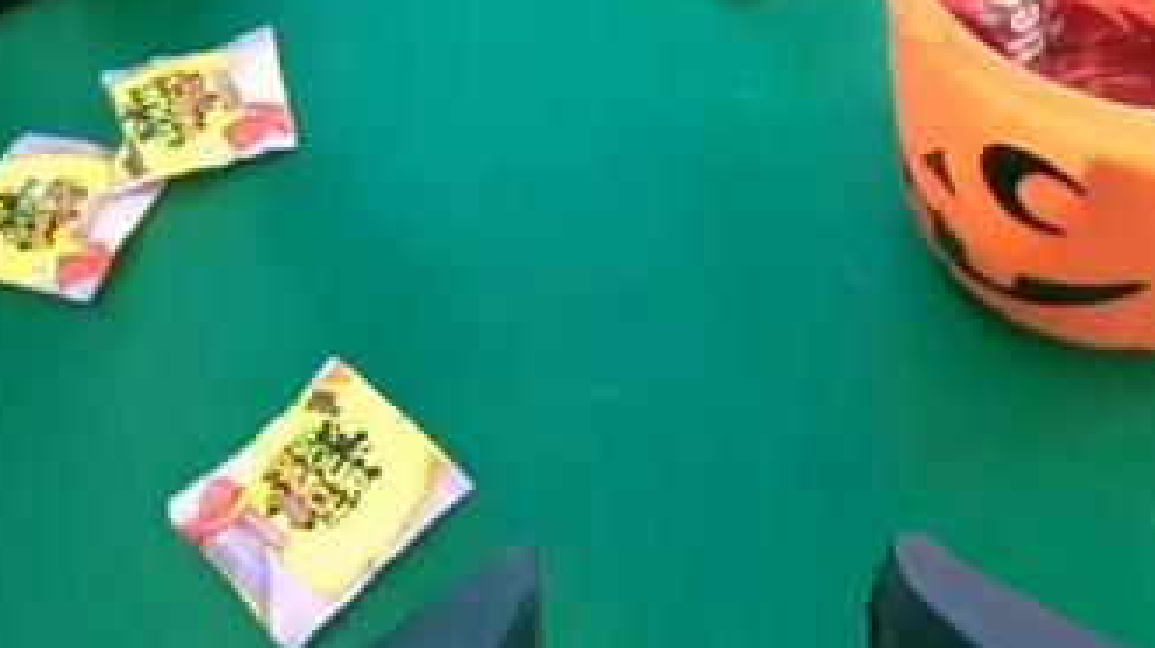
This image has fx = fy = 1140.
What does the yellow candy packet at (323, 499) measure across (centimetres)? Answer in a sentence.
I'd put it at 8 centimetres.
In this picture, how far from the camera is the yellow candy packet at (323, 499) (centimetres)? Answer in a sentence.
That's 39 centimetres.
